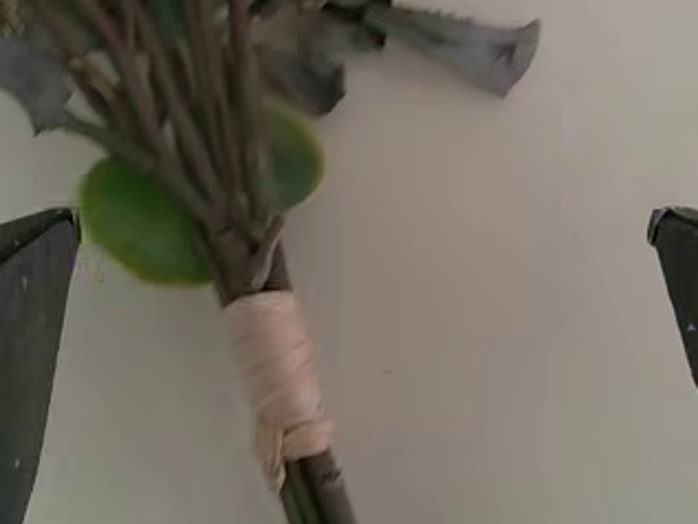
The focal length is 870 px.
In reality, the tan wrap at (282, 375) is 1.2 cm wide.
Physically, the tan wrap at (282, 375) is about 2.7 cm in length.
